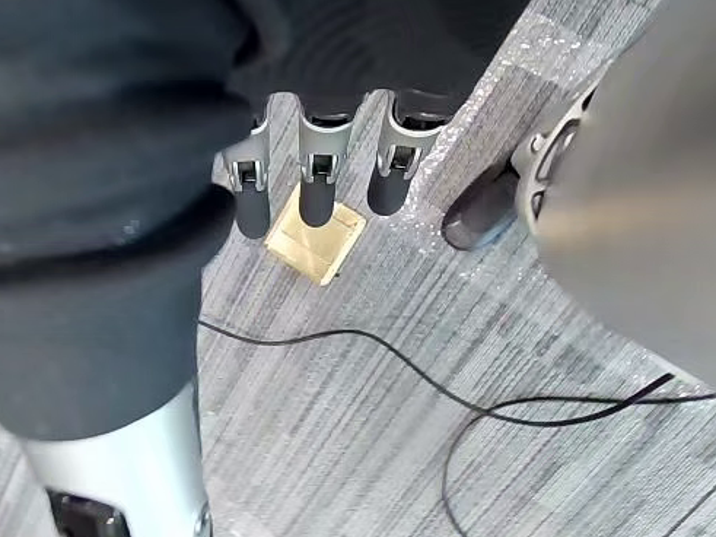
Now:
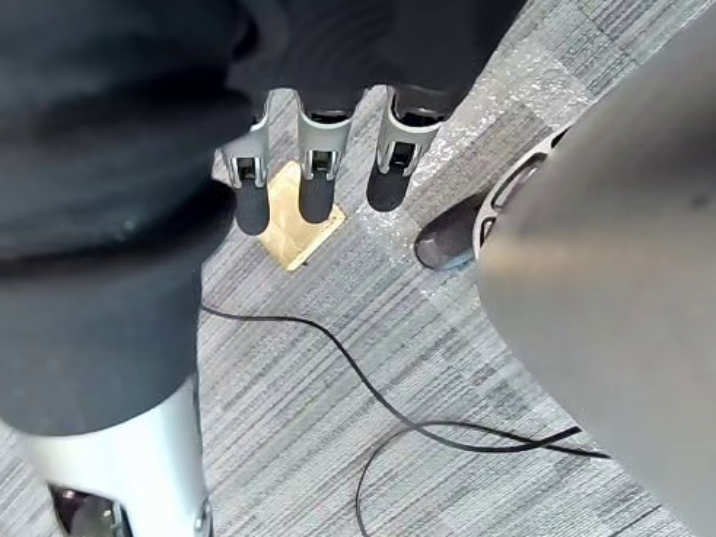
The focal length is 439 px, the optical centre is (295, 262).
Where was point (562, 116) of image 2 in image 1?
[559, 67]
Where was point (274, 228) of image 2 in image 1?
[298, 247]
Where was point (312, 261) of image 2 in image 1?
[344, 271]
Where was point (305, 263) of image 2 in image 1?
[337, 274]
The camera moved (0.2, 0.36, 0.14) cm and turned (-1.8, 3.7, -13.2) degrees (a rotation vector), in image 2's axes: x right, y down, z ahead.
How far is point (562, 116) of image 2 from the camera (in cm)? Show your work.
Match in image 1: (559, 67)
Lens distortion: small
Corrected for the turn = (559, 67) rotated by (1.8, -3.7, 13.2) degrees = (562, 119)
Parallax in y = 119 − 116 = 3 px, too small to triangulate
Estimated depth ≈ 52.2 cm
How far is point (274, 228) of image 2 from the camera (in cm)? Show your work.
Match in image 1: (298, 247)
Lens distortion: small
Corrected for the turn = (298, 247) rotated by (1.8, -3.7, 13.2) degrees = (275, 231)
Parallax in y = 231 − 228 = 3 px, too small to triangulate
Estimated depth ≈ 59.9 cm
